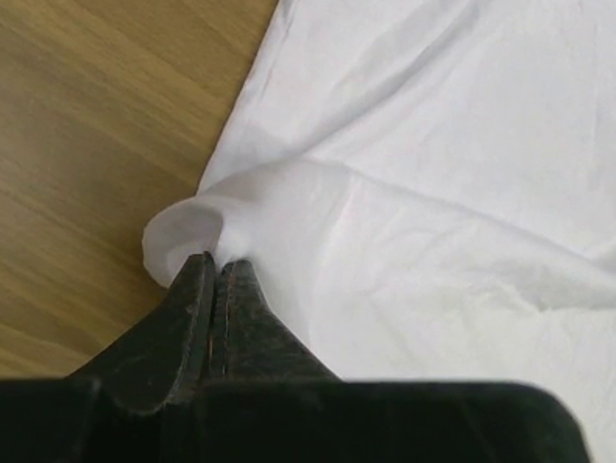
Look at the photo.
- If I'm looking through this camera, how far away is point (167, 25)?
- ~263 mm.
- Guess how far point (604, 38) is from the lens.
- ~415 mm.
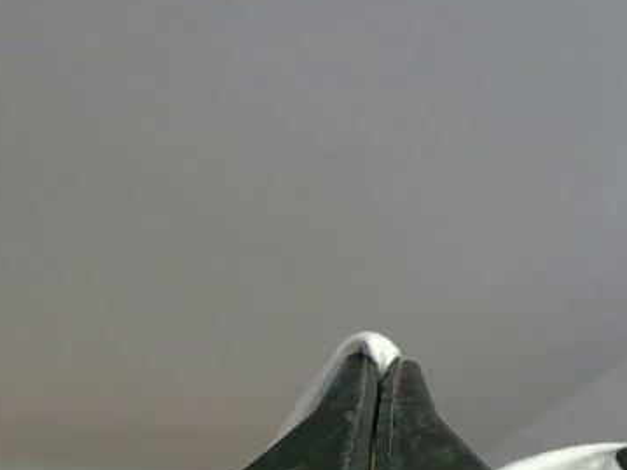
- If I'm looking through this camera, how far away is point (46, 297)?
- ~448 mm.
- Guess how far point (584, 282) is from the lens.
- ~636 mm.
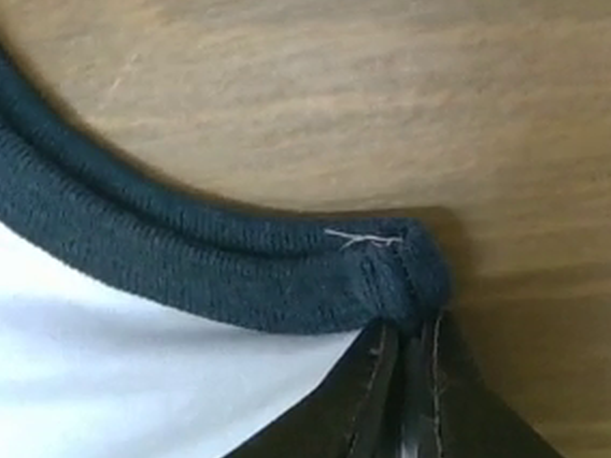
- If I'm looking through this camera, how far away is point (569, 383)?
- ~144 mm.
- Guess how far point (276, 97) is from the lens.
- ~149 mm.
